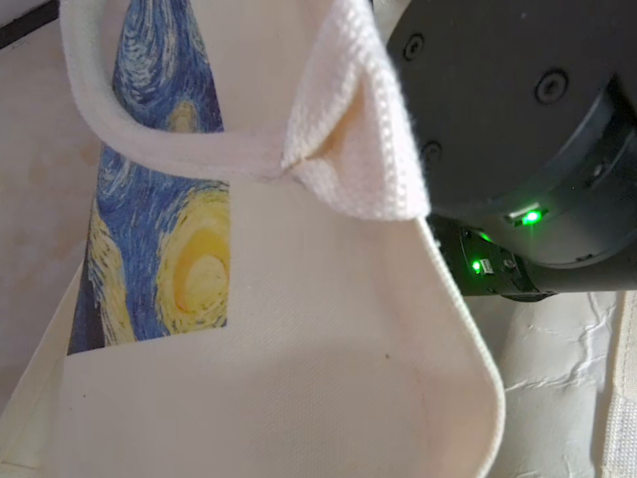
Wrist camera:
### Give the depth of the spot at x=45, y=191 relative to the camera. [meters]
0.401 meters

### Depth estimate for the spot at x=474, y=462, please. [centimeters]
7.4 centimeters

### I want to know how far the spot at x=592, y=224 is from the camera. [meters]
0.097 meters

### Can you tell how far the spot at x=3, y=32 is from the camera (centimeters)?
46.7 centimeters

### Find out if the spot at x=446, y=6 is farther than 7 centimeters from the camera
yep

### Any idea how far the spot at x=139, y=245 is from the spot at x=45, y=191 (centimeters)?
24.9 centimeters

